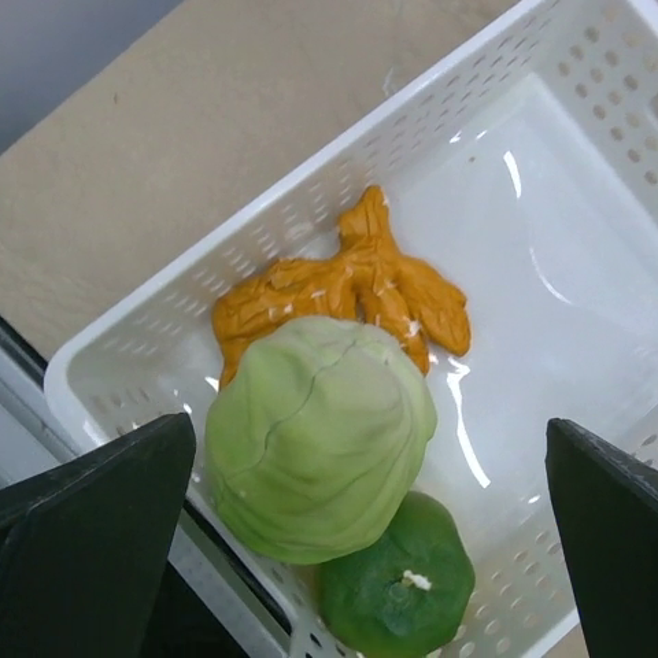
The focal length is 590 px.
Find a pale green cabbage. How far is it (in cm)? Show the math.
Position in the image: (322, 418)
Endpoints: (250, 547), (380, 330)
Apparent size = √((380 - 250)² + (547 - 330)²) = 253 px
Physical size ≈ 9.5 cm
Distance from the camera = focal length · physical size / apparent size = 590 · 9.5 / 253 = 22.2 cm
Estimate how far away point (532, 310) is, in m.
0.33
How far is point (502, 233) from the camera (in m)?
0.33
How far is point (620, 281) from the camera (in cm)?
33.0
